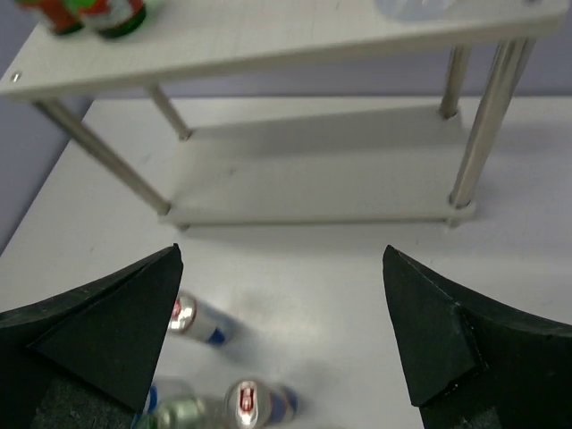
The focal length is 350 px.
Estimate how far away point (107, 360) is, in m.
0.092
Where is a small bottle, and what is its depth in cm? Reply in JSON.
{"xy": [113, 18], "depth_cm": 31.8}
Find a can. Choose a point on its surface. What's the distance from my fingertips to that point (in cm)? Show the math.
Where the fingertips would meet: at (280, 256), depth ≈ 14.9 cm
Can: at (195, 321), depth ≈ 43.0 cm
Ahead = object depth - fingertip depth = 43.0 - 14.9 = 28.1 cm
Right of the fingertips ≈ -11.5 cm
Down from the fingertips ≈ 11.5 cm
Distance = sqrt(ahead^2 + right^2 + down^2) = sqrt(28.1^2 + (-11.5)^2 + 11.5^2) = 32.5 cm
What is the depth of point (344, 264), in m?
0.549
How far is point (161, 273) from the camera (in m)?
0.128
